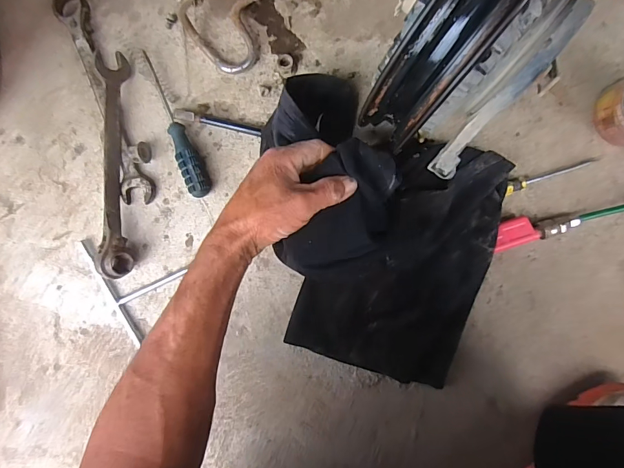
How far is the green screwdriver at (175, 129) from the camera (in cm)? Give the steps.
Opposite edges: (144, 51), (203, 197)
Physical size across the line of sight ≈ 19.9 cm
Apparent size = sqrt((203 - 144)^2 + (197 - 51)^2) = 157 px
Focal length ≈ 380 px
Distance from the camera = focal length * physical size / apparent size = 380 * 19.9 / 157 = 48.2 cm
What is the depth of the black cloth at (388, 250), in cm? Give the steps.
Opposite edges: (439, 142), (364, 369)
Physical size across the line of sight ≈ 26.7 cm
Apparent size = sqrt((439 - 364)^2 + (369 - 142)^2) = 239 px
Distance from the camera = focal length * physical size / apparent size = 380 * 26.7 / 239 = 42.5 cm
